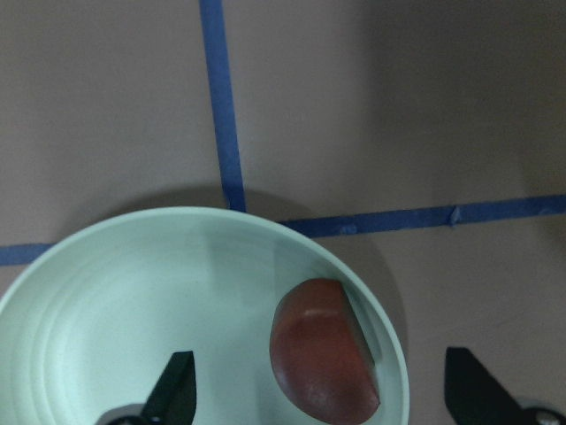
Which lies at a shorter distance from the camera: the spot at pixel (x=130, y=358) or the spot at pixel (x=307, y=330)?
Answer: The spot at pixel (x=307, y=330).
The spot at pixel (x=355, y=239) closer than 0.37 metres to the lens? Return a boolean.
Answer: True
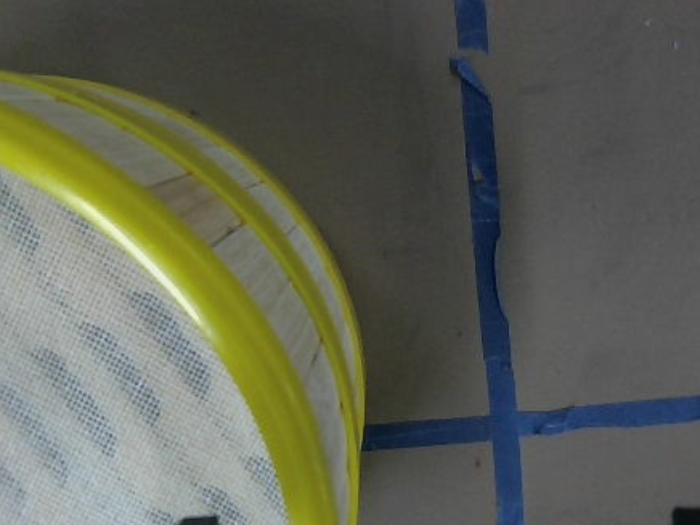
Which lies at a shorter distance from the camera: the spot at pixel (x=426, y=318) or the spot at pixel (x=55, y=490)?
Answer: The spot at pixel (x=55, y=490).
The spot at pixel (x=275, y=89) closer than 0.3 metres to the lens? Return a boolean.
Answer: True
